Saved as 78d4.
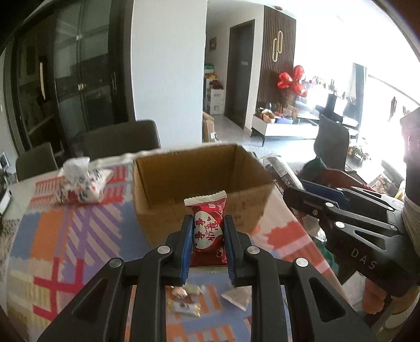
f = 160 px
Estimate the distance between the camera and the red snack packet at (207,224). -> It's roughly 10.6 cm from the lens.
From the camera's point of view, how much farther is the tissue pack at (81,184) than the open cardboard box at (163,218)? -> 14.7 cm, approximately.
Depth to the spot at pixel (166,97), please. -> Estimated at 119.8 cm.
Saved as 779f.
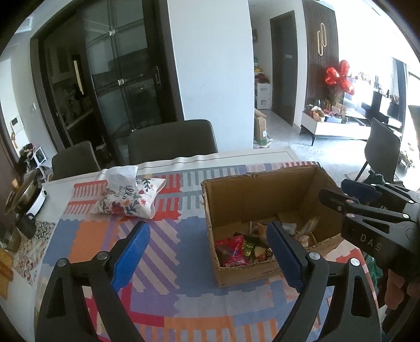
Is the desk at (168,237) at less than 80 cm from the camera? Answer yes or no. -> Yes
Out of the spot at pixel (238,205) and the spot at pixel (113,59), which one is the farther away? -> The more distant is the spot at pixel (113,59).
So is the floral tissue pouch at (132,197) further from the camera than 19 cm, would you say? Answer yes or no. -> Yes
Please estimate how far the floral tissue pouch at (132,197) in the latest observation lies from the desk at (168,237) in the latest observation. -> Estimated: 14.0 cm.
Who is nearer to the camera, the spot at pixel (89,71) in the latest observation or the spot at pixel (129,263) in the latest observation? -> The spot at pixel (129,263) in the latest observation, by the look of it.
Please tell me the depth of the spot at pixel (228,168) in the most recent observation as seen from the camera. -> Close to 50.6 cm.
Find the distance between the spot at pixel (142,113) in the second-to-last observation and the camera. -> Roughly 120.7 cm.
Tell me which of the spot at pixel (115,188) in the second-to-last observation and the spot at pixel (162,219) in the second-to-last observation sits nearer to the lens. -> Going with the spot at pixel (162,219) in the second-to-last observation.
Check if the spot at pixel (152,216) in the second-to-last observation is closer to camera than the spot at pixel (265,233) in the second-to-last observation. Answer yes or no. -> Yes
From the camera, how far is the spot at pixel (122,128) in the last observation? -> Approximately 135.8 cm.
